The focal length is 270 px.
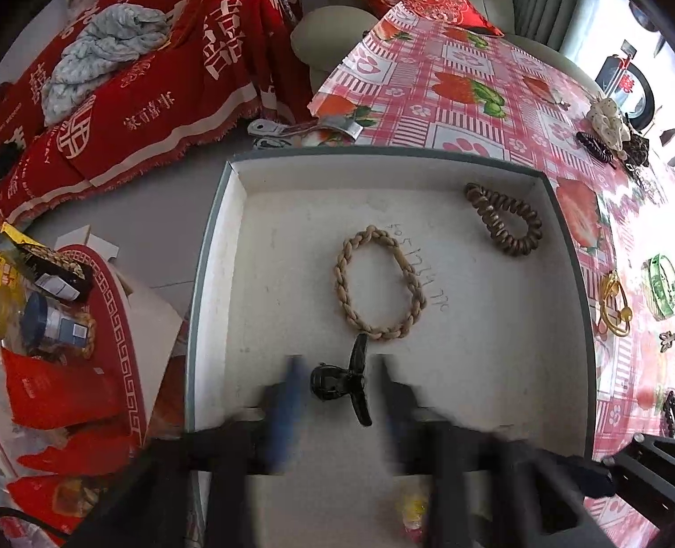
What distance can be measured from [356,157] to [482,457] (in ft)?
0.516

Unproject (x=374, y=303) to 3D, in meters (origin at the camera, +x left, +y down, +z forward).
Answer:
(-0.020, 0.016, 0.148)

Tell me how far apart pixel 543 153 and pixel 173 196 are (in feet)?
3.703

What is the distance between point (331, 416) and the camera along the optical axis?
0.416 ft

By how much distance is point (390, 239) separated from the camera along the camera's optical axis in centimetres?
15.6

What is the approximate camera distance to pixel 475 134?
0.669 ft

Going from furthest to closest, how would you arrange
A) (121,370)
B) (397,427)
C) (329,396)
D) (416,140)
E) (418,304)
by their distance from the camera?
1. (121,370)
2. (416,140)
3. (418,304)
4. (329,396)
5. (397,427)

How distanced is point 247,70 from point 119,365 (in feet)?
2.753

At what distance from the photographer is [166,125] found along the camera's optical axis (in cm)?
73.8

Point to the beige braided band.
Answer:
(378,284)

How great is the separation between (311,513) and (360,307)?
4.79 inches

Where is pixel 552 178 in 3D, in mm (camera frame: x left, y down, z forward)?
(-199, -93, 185)

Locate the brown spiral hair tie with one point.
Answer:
[503, 219]

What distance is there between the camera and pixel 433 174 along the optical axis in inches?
6.24

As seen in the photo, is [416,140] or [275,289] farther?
[416,140]

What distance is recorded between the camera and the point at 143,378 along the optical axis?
35.9cm

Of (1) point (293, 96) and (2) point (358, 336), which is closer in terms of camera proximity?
(2) point (358, 336)

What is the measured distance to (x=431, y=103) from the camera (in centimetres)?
22.2

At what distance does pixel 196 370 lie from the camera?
0.109 meters
